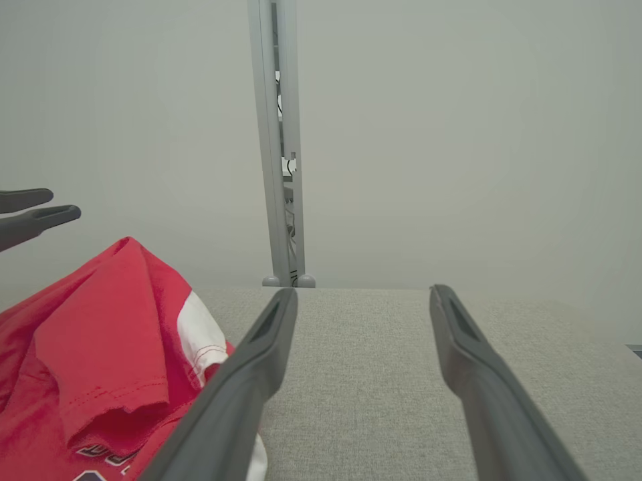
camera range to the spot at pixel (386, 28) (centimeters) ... 52.2
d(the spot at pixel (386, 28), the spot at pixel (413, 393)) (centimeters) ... 54.1
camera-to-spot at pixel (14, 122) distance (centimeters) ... 63.8
